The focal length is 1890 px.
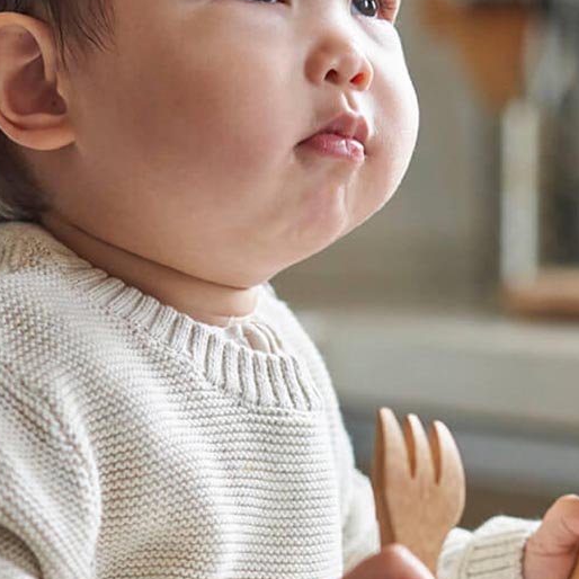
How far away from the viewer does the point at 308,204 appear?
745mm

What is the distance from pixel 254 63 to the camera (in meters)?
0.73

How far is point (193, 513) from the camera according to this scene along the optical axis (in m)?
0.73

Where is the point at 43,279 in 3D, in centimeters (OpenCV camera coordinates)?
(-10, 0, 75)

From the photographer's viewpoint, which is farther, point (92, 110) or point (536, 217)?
point (536, 217)

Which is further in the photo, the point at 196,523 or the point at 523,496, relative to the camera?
the point at 523,496

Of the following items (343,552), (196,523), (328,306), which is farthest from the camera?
(328,306)

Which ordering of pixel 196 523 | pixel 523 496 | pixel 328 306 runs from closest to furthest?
pixel 196 523 < pixel 523 496 < pixel 328 306

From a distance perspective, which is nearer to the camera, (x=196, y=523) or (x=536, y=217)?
(x=196, y=523)

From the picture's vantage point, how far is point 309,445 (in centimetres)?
79

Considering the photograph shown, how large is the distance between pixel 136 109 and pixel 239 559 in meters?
0.18

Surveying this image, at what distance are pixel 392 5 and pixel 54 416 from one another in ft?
0.80

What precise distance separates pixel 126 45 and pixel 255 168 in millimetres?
74

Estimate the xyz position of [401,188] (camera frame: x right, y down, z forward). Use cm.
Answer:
(16, -15, 277)

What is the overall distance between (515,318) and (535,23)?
1.63 ft

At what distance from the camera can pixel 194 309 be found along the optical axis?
80cm

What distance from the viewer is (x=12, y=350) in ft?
2.31

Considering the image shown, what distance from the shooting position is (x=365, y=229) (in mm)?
2750

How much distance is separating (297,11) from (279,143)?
0.18 ft

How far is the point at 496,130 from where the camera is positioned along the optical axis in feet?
9.54

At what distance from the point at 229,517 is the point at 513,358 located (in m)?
1.07

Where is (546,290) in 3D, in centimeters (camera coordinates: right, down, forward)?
(29, 0, 216)

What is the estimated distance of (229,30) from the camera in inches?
28.8
